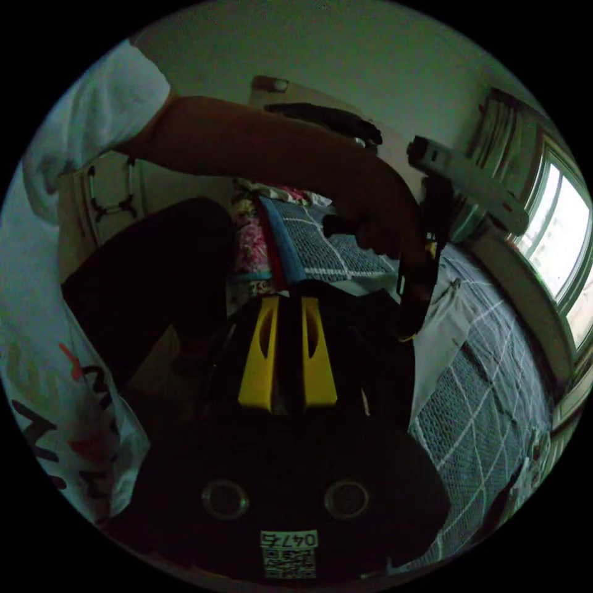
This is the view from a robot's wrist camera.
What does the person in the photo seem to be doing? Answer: Holding up a handheld device over a bed
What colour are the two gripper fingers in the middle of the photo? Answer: Yellow
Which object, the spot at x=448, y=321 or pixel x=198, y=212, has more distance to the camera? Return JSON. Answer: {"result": "spot at x=448, y=321"}
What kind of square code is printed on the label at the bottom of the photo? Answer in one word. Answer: QR
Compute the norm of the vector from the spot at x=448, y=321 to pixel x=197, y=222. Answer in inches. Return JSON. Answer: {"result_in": 27.3}
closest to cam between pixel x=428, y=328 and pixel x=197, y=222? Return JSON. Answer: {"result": "pixel x=197, y=222"}
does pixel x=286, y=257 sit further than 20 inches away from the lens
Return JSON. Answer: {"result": false}
